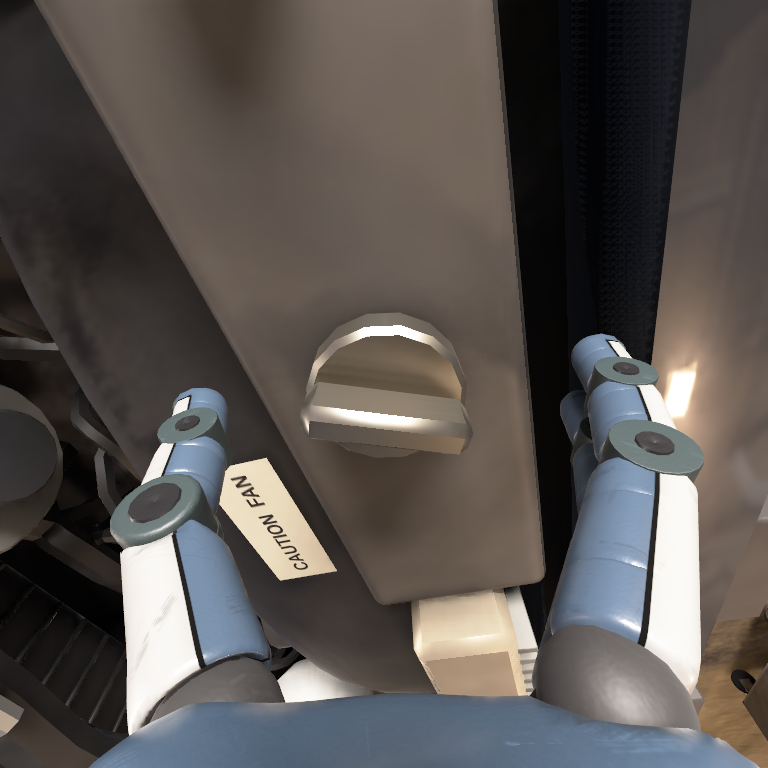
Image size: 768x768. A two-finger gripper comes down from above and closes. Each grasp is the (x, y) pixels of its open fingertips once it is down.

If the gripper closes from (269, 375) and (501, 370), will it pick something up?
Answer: Yes

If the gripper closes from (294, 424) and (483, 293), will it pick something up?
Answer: Yes

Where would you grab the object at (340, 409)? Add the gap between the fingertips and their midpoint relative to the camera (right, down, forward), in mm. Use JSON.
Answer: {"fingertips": [[269, 359], [499, 392]], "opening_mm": 76, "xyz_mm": [1, -2, 119]}

